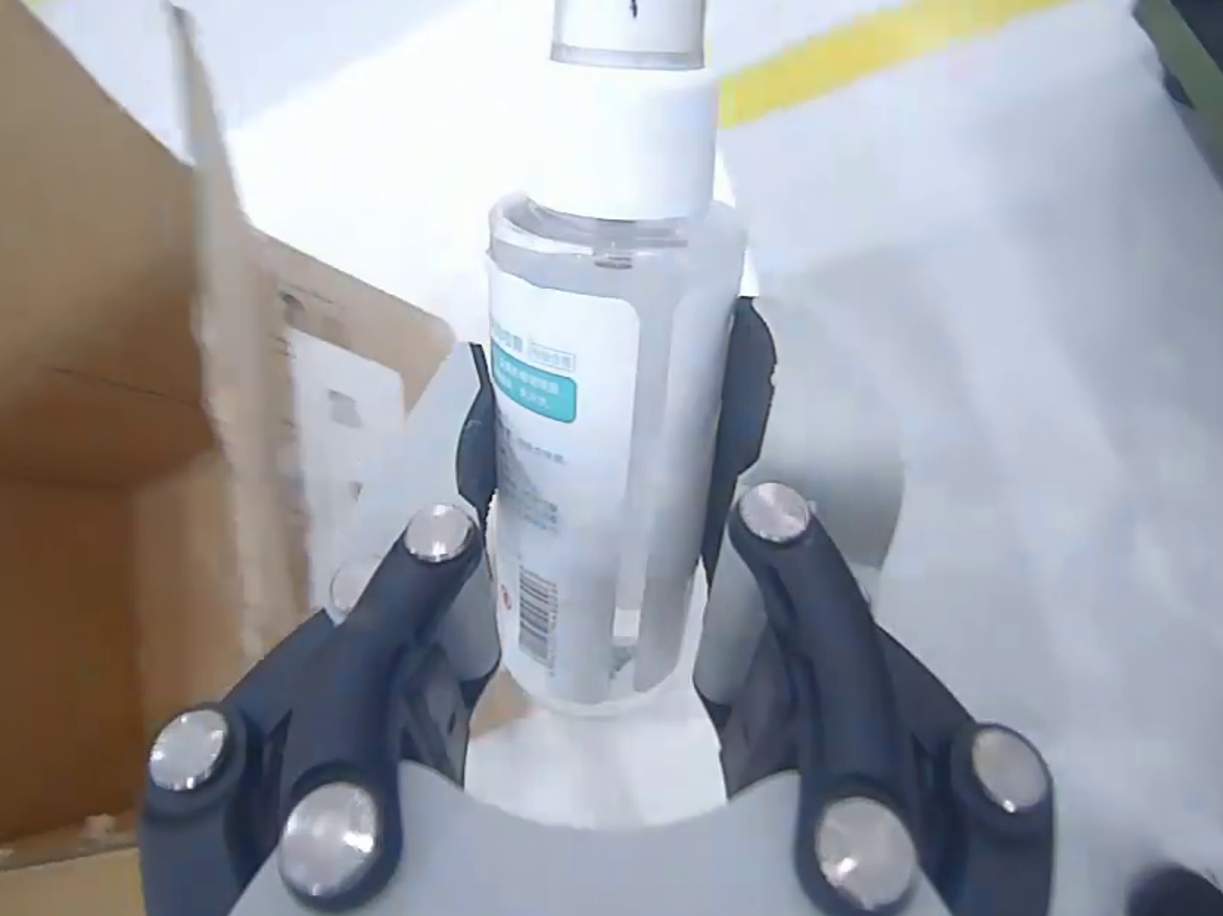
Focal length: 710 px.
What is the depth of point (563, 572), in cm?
11.3
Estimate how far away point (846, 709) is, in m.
0.07
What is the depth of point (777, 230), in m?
1.04
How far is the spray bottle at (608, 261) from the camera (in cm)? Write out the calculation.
Actual size ≈ 3.6 cm
Opposite edges: (491, 261), (743, 261)
Size in pixels = 743 − 491 = 252 px
Distance = focal length × actual size / size in pixels = 710 × 3.6 / 252 = 10.1 cm
